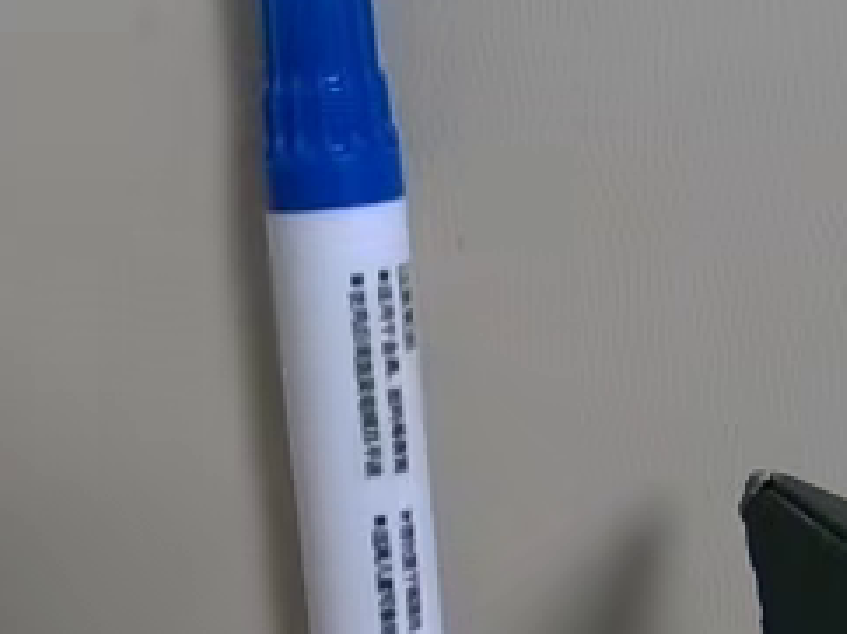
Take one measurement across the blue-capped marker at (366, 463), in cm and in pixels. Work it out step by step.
Physical size ≈ 1.4 cm
Edge pixels: (291, 471), (427, 458)
Apparent size = √((427 - 291)² + (471 - 458)²) = 137 px
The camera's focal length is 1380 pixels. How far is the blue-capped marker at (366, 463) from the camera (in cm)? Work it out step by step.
Distance from the camera = focal length · physical size / apparent size = 1380 · 1.4 / 137 = 14.1 cm
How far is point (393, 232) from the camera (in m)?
0.14
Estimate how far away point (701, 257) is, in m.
0.14
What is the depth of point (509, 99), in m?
0.14
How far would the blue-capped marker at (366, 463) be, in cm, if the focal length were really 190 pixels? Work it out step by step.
Distance from the camera = focal length · physical size / apparent size = 190 · 1.4 / 137 = 1.9 cm
